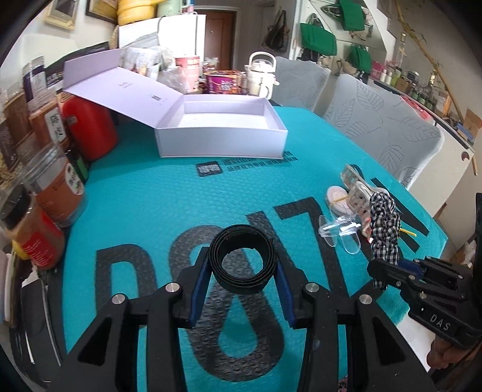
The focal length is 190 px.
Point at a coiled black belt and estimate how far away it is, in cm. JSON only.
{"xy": [235, 237], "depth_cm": 11.5}
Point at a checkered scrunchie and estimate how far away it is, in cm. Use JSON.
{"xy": [385, 218], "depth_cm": 13.5}
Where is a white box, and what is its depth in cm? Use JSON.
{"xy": [199, 132], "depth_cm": 28.0}
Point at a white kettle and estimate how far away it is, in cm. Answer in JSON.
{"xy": [260, 71], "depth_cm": 52.5}
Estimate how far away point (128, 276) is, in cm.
15.9
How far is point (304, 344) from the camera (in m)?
0.125
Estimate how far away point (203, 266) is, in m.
0.097
